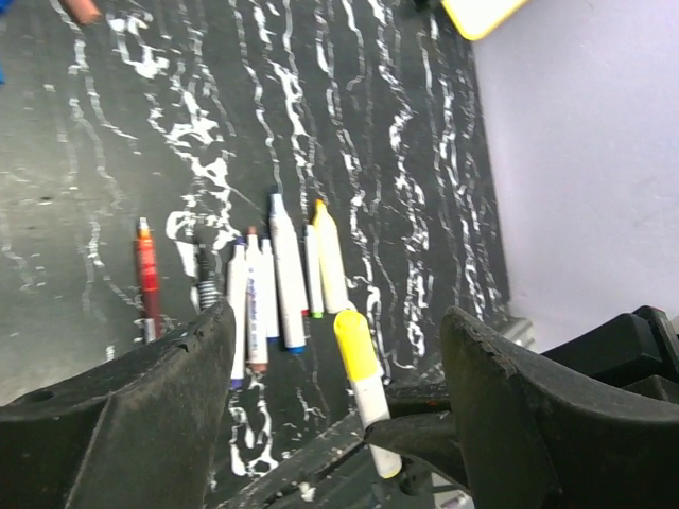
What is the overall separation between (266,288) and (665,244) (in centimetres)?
55.2

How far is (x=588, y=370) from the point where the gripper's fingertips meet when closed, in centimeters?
10.8

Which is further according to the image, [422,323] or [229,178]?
[422,323]

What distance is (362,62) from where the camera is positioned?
19.13 inches

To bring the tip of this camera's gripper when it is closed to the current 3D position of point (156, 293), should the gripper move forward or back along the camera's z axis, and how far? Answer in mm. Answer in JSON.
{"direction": "forward", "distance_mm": 151}

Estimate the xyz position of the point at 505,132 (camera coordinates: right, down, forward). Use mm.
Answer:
(259, -191, 713)

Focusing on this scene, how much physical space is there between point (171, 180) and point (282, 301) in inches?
5.05

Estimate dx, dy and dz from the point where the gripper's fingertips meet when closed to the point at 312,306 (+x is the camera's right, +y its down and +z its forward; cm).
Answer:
(-2.2, 2.7, 25.6)

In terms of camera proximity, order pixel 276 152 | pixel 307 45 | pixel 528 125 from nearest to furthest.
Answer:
pixel 276 152 → pixel 307 45 → pixel 528 125

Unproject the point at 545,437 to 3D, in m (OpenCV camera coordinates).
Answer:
(0.030, 0.027, 0.066)

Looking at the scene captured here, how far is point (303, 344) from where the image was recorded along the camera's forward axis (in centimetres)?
38.3

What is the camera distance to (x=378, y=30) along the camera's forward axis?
51.2cm

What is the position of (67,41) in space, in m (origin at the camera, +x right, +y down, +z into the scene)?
(-0.164, -0.128, 0.276)

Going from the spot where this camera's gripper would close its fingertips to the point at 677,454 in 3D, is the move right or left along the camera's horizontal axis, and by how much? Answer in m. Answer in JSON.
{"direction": "right", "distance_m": 0.035}

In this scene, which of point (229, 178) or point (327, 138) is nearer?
point (229, 178)

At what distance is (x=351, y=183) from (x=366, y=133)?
0.06m

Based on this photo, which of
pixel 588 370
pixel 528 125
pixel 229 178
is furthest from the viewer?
pixel 528 125

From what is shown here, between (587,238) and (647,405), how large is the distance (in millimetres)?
679

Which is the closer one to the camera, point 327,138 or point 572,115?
point 327,138

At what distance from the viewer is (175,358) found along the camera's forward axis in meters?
0.10

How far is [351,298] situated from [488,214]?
333mm

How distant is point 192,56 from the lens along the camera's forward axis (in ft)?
1.11

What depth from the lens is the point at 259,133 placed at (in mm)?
380

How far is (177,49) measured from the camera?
330mm

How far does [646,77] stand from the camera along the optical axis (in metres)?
0.58

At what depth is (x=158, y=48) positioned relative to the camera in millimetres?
319

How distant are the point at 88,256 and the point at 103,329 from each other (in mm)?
46
